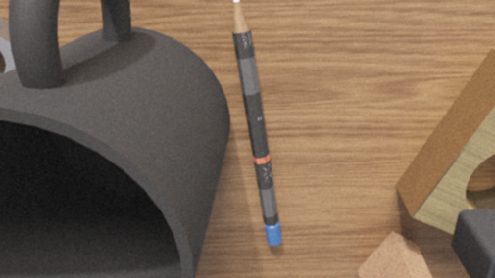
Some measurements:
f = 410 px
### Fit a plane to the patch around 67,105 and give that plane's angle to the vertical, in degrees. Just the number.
0

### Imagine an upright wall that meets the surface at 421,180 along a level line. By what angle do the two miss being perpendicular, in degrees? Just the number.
90

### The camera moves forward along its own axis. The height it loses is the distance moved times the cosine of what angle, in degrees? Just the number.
27

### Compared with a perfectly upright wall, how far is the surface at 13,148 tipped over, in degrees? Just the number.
0

